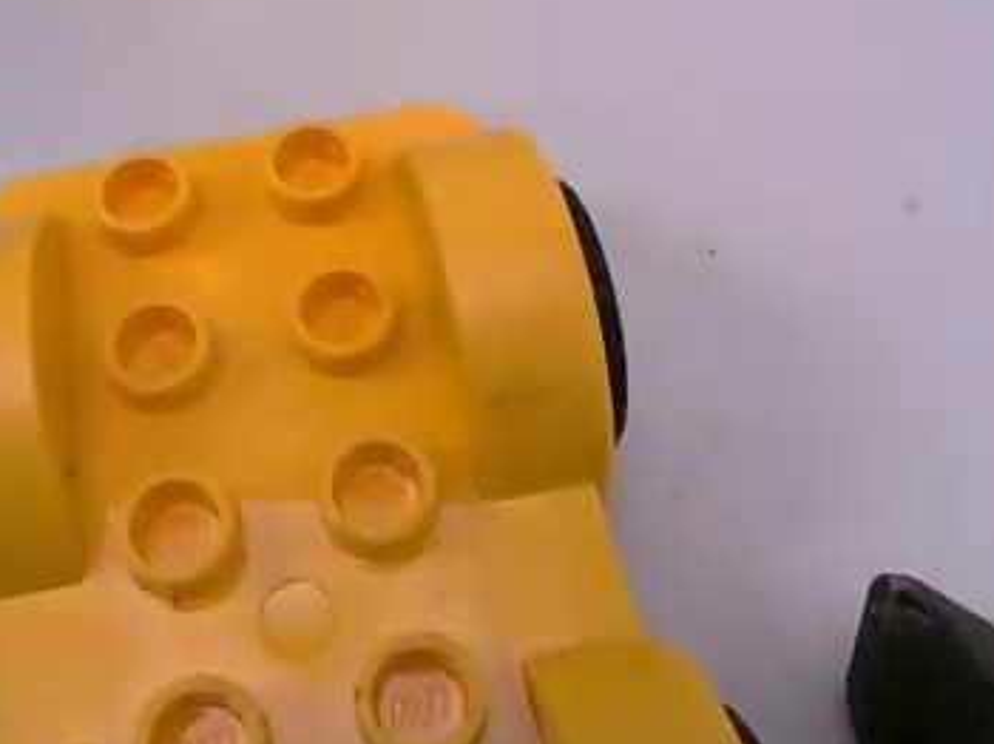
end effector line-up move for the yellow-orange wheeled chassis at (x=242, y=370): Left 0.4 inches, up 0.9 inches.
fingers to the yellow-orange wheeled chassis at (x=242, y=370) forward along the approach axis: 0.3 inches.
